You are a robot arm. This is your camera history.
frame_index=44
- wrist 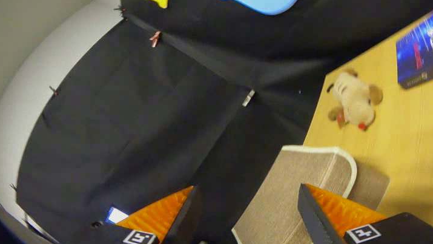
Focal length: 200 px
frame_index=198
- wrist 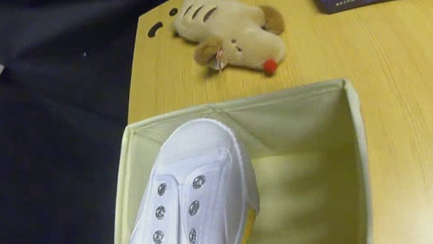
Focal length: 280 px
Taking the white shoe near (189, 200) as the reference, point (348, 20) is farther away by 22.1 centimetres.
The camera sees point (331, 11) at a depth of 38.3 centimetres.
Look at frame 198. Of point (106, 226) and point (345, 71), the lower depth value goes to point (345, 71).
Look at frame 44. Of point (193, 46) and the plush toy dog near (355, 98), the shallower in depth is the plush toy dog near (355, 98).
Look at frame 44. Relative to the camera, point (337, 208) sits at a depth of 9.5 centimetres.
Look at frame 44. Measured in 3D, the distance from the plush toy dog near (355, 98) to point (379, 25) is 34.1 centimetres.
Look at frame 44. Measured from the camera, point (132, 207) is 88.7 centimetres away.
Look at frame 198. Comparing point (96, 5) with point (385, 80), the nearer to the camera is point (385, 80).
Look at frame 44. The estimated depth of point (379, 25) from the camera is 42.0 centimetres.
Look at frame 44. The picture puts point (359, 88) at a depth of 44.1 centimetres.
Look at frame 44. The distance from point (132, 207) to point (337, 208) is 105.4 centimetres.
